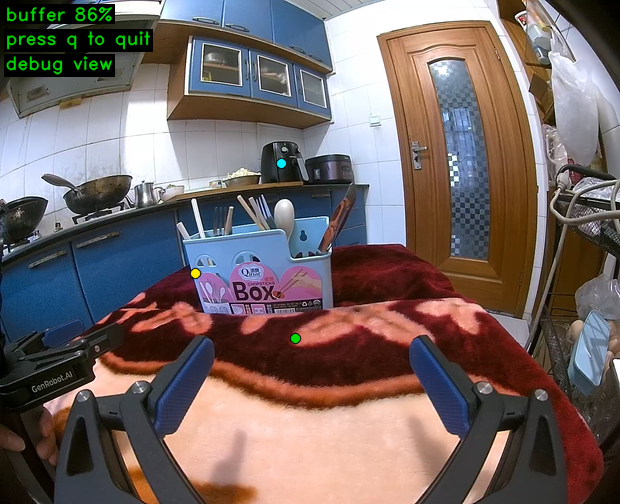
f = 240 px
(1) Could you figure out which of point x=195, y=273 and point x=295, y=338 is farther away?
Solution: point x=195, y=273
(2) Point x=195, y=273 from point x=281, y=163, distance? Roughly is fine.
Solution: 110 cm
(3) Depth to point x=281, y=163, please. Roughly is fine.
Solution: 122 cm
